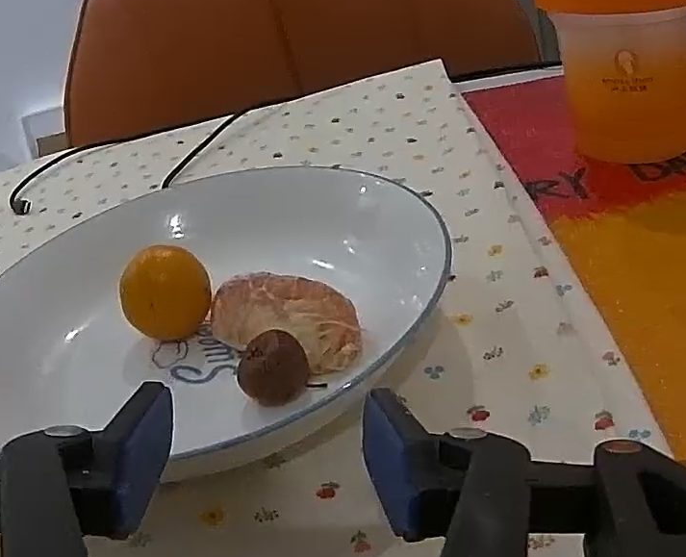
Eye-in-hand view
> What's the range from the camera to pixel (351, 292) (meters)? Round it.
0.30 m.
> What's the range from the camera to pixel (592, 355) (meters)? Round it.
0.24 m.
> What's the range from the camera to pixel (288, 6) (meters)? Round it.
0.72 m.
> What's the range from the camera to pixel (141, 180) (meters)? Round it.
0.50 m.
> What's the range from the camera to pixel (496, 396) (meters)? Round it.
0.24 m.
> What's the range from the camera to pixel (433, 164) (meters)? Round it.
0.42 m.
